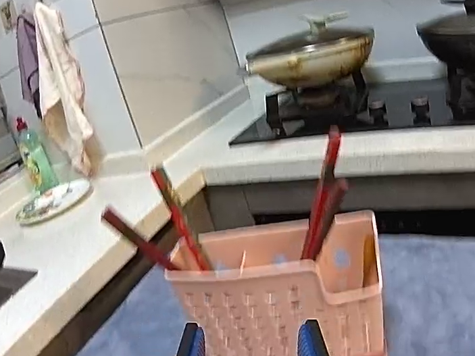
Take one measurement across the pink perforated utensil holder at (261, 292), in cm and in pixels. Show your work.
True size ~ 17.9 cm
Opposite edges: (188, 317), (382, 289)
Size in the image = sqrt((382 - 188)**2 + (317 - 289)**2) = 196 px
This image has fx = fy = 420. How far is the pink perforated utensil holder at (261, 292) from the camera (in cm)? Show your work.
Distance = focal length * true size / size in the image = 420 * 17.9 / 196 = 38.4 cm
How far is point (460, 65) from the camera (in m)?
0.770
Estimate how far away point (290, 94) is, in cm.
109.0
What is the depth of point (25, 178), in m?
1.100
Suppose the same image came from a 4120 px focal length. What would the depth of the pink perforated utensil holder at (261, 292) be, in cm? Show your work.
Distance = focal length * true size / size in the image = 4120 * 17.9 / 196 = 376.3 cm
